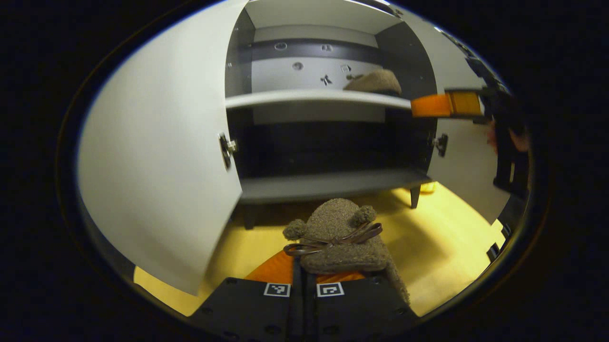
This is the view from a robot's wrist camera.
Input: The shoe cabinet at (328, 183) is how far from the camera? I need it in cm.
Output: 31.1 cm
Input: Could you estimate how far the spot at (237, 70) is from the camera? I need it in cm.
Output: 26.8 cm
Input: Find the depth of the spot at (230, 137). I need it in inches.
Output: 9.2 in
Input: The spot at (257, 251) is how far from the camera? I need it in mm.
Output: 277 mm
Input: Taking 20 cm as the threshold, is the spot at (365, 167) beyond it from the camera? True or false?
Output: true
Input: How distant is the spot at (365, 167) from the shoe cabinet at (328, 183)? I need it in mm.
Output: 137 mm
